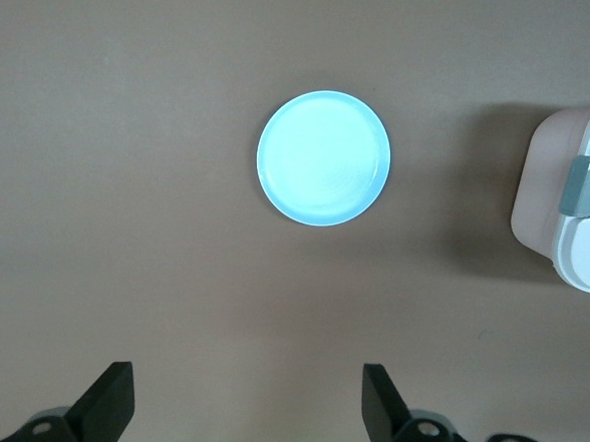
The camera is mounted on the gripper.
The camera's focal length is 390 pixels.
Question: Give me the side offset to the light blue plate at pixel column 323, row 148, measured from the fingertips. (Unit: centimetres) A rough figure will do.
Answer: right by 8 cm

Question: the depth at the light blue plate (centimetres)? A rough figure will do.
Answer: 55 cm

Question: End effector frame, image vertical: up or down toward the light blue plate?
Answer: up

